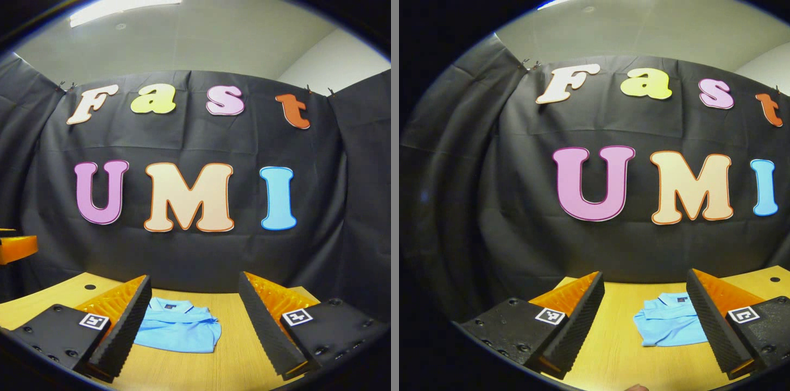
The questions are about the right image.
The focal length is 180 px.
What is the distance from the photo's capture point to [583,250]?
66.3 centimetres

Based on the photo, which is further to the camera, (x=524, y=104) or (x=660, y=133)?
(x=524, y=104)

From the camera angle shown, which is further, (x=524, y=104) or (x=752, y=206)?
(x=524, y=104)

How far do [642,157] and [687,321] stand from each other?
64.4 centimetres

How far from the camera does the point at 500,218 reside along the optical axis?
711mm

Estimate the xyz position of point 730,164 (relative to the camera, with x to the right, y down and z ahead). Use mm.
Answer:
(515, -143, 507)

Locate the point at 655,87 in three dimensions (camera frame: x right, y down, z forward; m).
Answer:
(0.227, -0.562, 0.608)

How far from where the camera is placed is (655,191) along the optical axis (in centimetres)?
58.1

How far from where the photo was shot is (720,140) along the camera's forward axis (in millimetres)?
524

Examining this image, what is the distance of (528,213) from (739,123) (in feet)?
3.349

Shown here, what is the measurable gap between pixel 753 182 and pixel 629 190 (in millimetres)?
522

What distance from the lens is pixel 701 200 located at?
53.9cm

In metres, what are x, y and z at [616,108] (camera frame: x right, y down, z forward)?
(0.067, -0.403, 0.626)

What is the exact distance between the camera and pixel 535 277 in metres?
0.695

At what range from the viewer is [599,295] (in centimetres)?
12.0

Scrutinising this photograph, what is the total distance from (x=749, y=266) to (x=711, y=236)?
0.316m

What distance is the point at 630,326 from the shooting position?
0.361m

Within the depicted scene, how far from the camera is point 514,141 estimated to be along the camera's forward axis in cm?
70.9

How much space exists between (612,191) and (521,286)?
2.244 feet

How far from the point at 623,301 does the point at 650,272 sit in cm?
18.4
